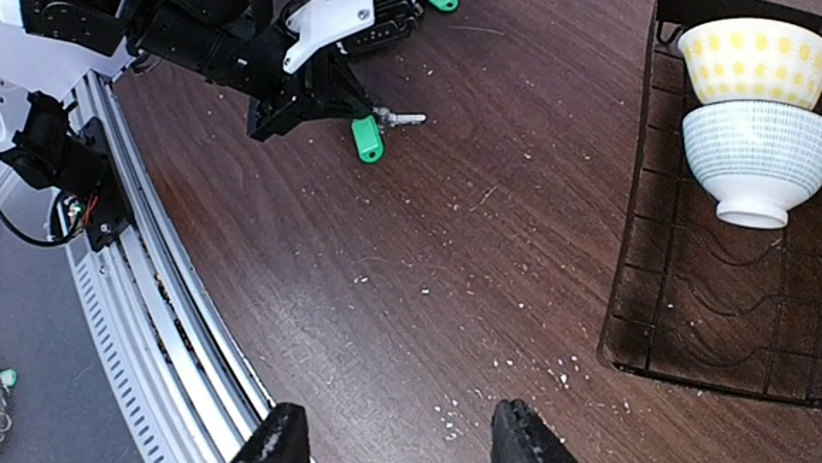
For the black tray at x=727, y=308 to be centred across the width of the image, it must move to the left.
The depth of the green tag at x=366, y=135 relative to the black tray at x=727, y=308, from the camera's perspective: farther.
From the camera's view, the green tag is located, with respect to the hand, on the left.
The way the black tray at x=727, y=308 must go, vertically in the frame, to land at the green tag is up.
